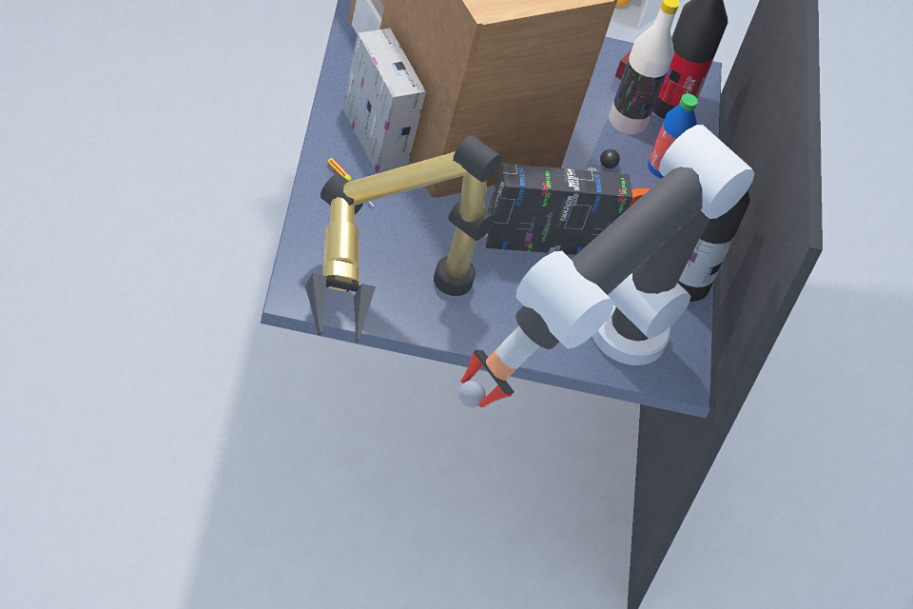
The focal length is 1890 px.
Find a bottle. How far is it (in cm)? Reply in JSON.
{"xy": [645, 73], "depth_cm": 345.9}
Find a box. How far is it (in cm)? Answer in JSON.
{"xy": [383, 99], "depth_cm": 328.4}
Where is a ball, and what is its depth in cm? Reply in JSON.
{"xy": [610, 158], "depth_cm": 347.9}
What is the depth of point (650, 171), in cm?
352.1
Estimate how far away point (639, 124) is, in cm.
355.9
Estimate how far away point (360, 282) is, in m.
3.216
